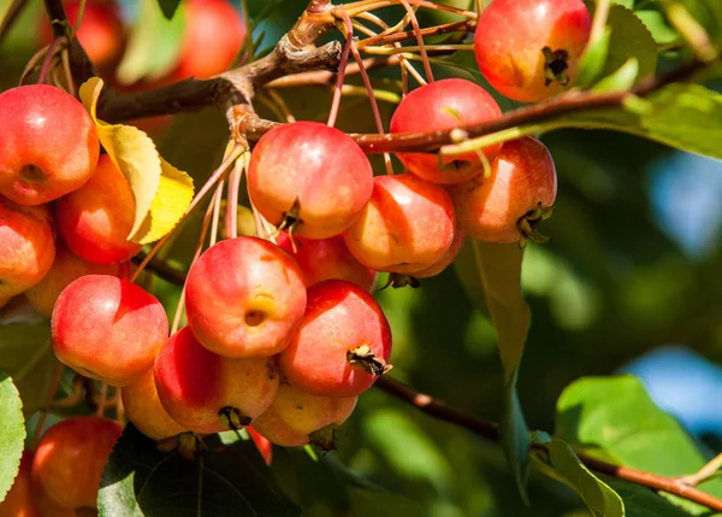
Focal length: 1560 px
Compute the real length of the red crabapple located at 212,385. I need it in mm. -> around 25 mm
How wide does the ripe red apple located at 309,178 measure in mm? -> around 24 mm
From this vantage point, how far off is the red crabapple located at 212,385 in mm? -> around 321 mm
